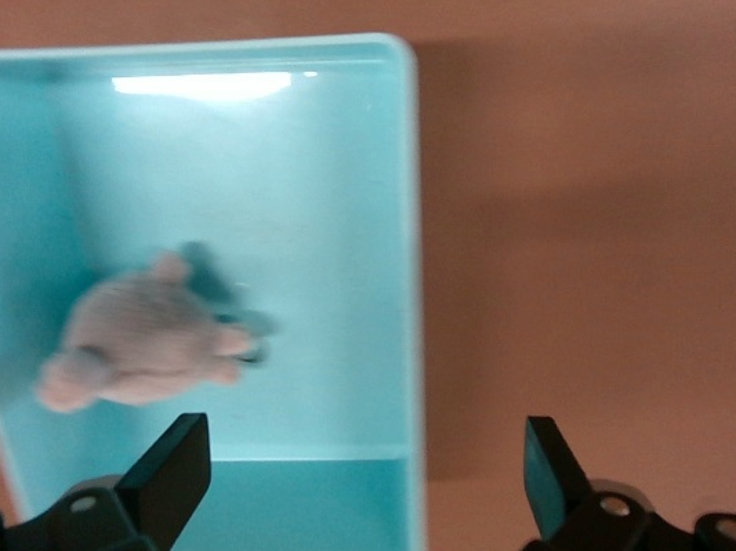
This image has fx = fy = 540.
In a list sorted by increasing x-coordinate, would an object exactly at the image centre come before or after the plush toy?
After
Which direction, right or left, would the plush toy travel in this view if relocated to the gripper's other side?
Right
